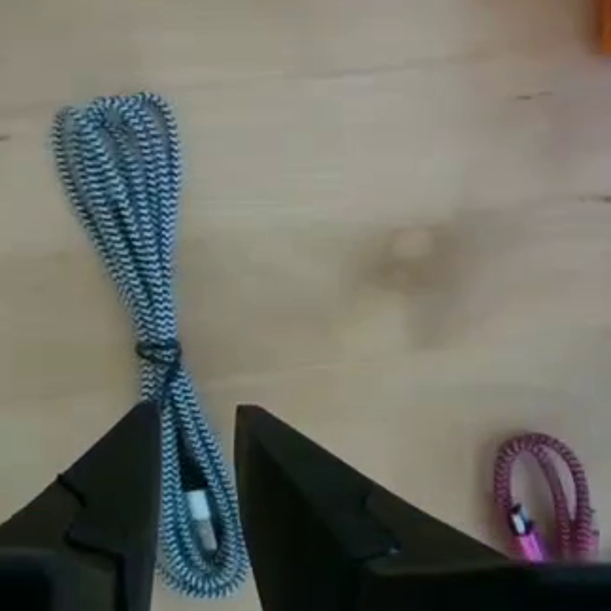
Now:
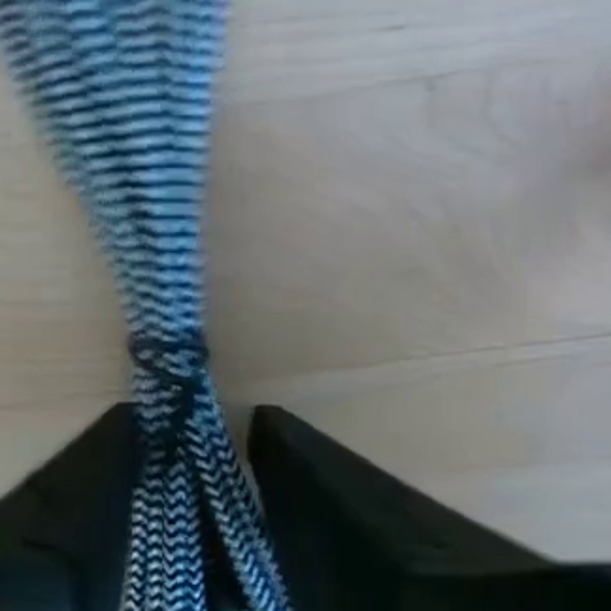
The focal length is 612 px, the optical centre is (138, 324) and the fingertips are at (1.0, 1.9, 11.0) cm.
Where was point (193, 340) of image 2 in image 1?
[174, 344]
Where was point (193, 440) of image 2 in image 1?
[175, 395]
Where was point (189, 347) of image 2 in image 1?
[172, 347]
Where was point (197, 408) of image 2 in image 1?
[177, 377]
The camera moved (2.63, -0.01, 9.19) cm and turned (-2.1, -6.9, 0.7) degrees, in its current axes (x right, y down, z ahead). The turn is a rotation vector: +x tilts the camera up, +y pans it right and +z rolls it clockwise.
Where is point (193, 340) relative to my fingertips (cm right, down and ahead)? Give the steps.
Same point in image 1: (174, 344)
Lens distortion: small
Corrected for the turn = (174, 344) rotated by (2.1, 6.9, -0.7) degrees = (249, 321)
Shift in x = 249 - 193 = 56 px
Pixels from centre = 249 - 138 = 111 px
Depth = (focal length * move right - pixels from centre * move ahead) / shift = (612 * 2.63 - 111 * 9.19) / 56 = (1609.56 - 1020.09) / 56 = 589.47 / 56 = 10.5 cm
Right of the camera = (x - centre x) * depth / focal length = (193 - 138) * 10.5 / 612 = 0.9 cm
Down from the camera = (y - centre y) * depth / focal length = (340 - 324) * 10.5 / 612 = 0.3 cm
From the fingertips = (right, down, depth) - fingertips = (0.9, 0.3, 10.5) - (1.0, 1.9, 11.0) = (-0.1, -1.6, -0.5) cm
Would the fingertips close on that exact spot? maybe
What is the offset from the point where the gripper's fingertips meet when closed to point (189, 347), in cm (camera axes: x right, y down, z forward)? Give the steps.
Same point in image 1: (172, 347)
Lens distortion: small
Corrected for the turn = (172, 347) rotated by (2.1, 6.9, -0.7) degrees = (247, 324)
Shift in x = 247 - 189 = 58 px
Pixels from centre = 247 - 138 = 109 px
Depth = (focal length * move right - pixels from centre * move ahead) / shift = (612 * 2.63 - 109 * 9.19) / 58 = (1609.56 - 1001.71) / 58 = 607.85 / 58 = 10.5 cm
Right of the camera = (x - centre x) * depth / focal length = (189 - 138) * 10.5 / 612 = 0.9 cm
Down from the camera = (y - centre y) * depth / focal length = (347 - 324) * 10.5 / 612 = 0.4 cm
From the fingertips = (right, down, depth) - fingertips = (0.9, 0.4, 10.5) - (1.0, 1.9, 11.0) = (-0.1, -1.5, -0.5) cm
Would the fingertips close on that exact spot? maybe
